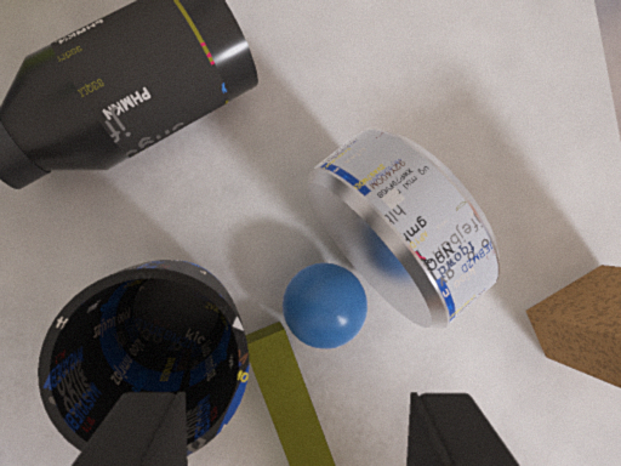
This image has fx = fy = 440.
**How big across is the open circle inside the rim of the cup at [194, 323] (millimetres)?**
51 mm

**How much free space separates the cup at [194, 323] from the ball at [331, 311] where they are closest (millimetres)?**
23 mm

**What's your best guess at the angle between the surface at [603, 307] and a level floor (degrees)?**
90 deg

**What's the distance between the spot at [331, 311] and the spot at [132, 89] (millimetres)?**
116 mm

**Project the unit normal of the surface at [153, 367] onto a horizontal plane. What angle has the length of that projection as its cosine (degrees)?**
7 deg

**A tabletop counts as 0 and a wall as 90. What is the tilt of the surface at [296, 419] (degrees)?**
0 deg

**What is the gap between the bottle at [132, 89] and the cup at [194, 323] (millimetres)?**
42 mm

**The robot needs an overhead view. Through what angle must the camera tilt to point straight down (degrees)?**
12 deg

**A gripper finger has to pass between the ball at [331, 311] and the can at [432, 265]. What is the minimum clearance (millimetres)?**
5 mm

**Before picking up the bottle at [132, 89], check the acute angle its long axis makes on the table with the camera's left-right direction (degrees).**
32 deg

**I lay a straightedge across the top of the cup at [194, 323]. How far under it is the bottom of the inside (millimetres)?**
86 mm

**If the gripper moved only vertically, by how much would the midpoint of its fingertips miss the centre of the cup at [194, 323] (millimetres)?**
35 mm

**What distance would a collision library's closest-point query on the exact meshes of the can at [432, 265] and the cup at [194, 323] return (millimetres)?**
52 mm

